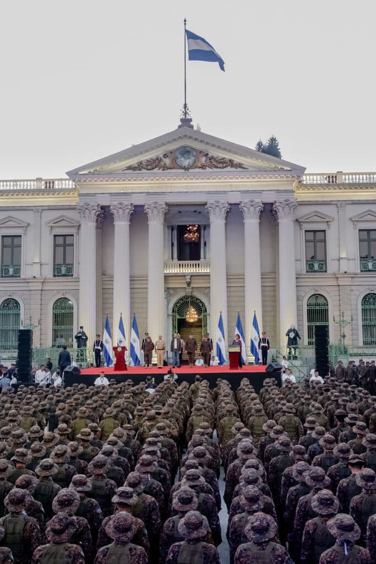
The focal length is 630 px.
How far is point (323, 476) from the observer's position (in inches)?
278

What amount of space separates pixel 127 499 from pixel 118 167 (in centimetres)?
3174

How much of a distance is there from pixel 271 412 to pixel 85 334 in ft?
69.7

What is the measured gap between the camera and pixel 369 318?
38281mm

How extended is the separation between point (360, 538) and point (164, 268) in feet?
102

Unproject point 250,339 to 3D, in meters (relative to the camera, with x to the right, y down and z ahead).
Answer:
(3.37, 3.06, 33.97)

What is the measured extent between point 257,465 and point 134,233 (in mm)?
31968

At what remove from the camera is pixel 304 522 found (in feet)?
23.6

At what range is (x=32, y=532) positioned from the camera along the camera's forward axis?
244 inches

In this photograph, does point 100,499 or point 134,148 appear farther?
point 134,148

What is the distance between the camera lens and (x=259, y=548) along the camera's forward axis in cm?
536

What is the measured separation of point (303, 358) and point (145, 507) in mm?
28881

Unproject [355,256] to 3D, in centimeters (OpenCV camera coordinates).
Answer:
(1019, -156, 3856)

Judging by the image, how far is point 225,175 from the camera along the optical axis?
36.1 metres

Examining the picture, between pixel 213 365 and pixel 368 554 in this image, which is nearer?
pixel 368 554

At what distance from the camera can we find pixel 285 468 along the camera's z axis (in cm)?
895

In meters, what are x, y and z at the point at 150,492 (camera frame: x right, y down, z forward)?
(-0.46, 2.52, 7.61)

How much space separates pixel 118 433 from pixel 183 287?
94.1 feet

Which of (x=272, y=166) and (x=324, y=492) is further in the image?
(x=272, y=166)

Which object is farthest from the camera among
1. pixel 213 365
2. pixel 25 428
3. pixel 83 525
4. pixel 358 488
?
pixel 213 365

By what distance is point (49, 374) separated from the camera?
29531 millimetres

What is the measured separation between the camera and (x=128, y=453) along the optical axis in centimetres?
998

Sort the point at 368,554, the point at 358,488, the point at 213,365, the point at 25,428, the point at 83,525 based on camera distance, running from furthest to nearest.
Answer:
1. the point at 213,365
2. the point at 25,428
3. the point at 358,488
4. the point at 83,525
5. the point at 368,554
